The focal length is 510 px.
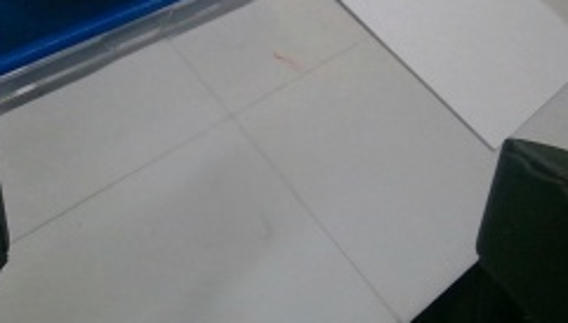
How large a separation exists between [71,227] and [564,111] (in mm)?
237

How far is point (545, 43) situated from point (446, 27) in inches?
2.20

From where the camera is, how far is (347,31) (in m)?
0.258

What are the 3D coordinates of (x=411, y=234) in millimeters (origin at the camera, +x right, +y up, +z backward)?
(51, -30, -215)

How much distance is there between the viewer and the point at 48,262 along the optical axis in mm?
166

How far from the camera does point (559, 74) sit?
284 mm

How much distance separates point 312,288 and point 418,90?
4.41 inches

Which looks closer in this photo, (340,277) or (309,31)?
(340,277)

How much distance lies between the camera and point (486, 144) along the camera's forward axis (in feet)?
0.814

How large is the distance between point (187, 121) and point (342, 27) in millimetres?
96

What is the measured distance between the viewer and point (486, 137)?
0.819 ft

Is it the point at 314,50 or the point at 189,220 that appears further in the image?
the point at 314,50

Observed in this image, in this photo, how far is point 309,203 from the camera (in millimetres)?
208

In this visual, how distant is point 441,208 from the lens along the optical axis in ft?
0.740

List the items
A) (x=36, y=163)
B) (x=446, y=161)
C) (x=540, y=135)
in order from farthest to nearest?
(x=540, y=135)
(x=446, y=161)
(x=36, y=163)

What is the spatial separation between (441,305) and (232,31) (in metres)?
0.151

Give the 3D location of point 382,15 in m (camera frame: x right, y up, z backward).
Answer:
(0.047, 0.071, -0.268)

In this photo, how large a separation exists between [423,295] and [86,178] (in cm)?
13.7

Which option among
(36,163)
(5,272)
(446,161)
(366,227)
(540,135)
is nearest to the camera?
(5,272)

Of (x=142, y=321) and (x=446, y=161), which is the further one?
(x=446, y=161)

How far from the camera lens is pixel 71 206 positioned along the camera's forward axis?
17.8 cm

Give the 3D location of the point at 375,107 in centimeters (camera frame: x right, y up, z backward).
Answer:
(4.0, 2.4, -24.0)

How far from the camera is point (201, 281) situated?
0.180m
